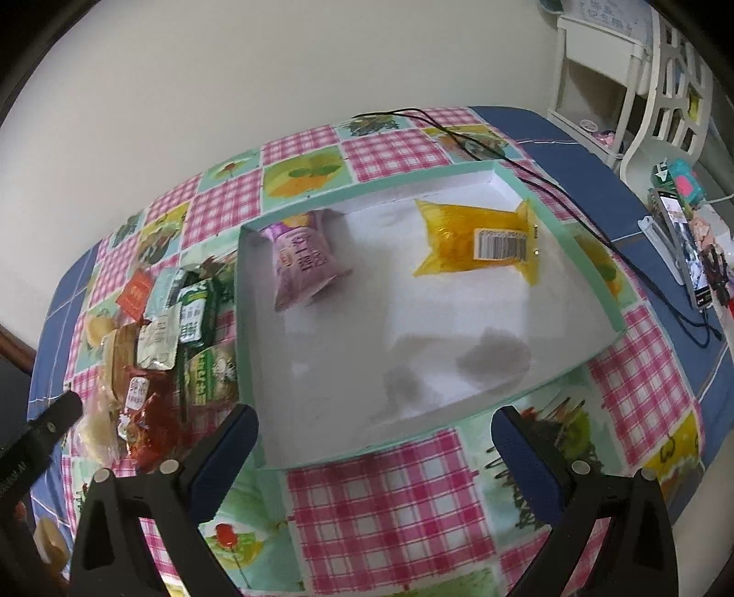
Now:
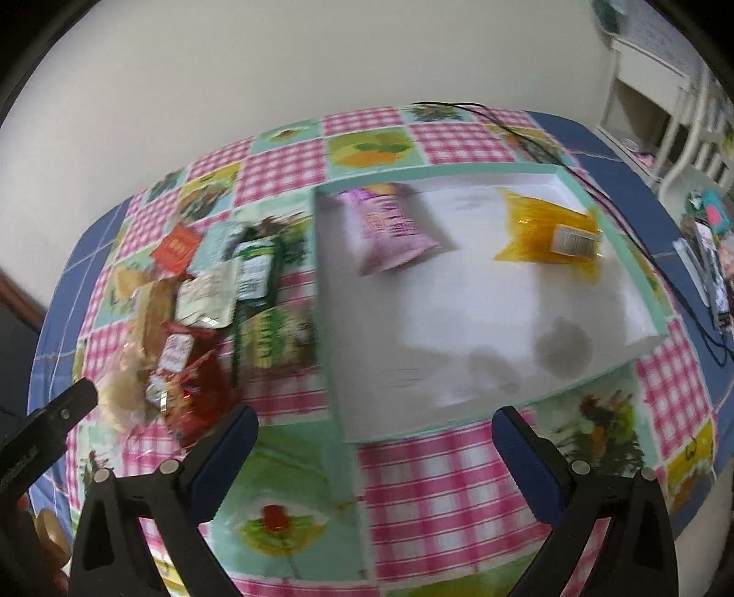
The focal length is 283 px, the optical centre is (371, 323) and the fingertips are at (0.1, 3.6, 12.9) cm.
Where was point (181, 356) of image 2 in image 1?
[141, 397]
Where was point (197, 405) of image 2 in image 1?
[151, 440]
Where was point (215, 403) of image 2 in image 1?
[166, 437]
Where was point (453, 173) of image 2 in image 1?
[376, 189]
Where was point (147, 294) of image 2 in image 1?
[111, 341]
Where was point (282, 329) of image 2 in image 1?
[214, 368]
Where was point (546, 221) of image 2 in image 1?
[465, 227]
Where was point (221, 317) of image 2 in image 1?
[168, 360]
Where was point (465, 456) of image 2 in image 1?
[386, 479]
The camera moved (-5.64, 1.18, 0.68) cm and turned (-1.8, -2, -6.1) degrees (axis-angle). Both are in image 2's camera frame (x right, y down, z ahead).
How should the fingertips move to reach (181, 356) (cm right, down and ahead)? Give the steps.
In image 1: (141, 397)
Lens distortion: too large to triangulate
Depth by eye ≈ 19.0 cm
Right of the camera ≈ -15.4 cm
Down from the camera ≈ 2.7 cm
Offset = (right, down, depth) − fingertips = (-15.4, 2.7, 19.0) − (0.1, 3.6, 12.9) = (-15.5, -0.9, 6.1) cm
If I closed now, would that point be between the fingertips? no
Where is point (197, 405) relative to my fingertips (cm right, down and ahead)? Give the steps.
In image 1: (151, 440)
Lens distortion: too large to triangulate
Depth by eye ≈ 14.9 cm
Right of the camera ≈ -11.0 cm
Down from the camera ≈ 5.2 cm
Offset = (right, down, depth) − fingertips = (-11.0, 5.2, 14.9) − (0.1, 3.6, 12.9) = (-11.1, 1.6, 2.0) cm
If I closed now, would that point be between the fingertips? no
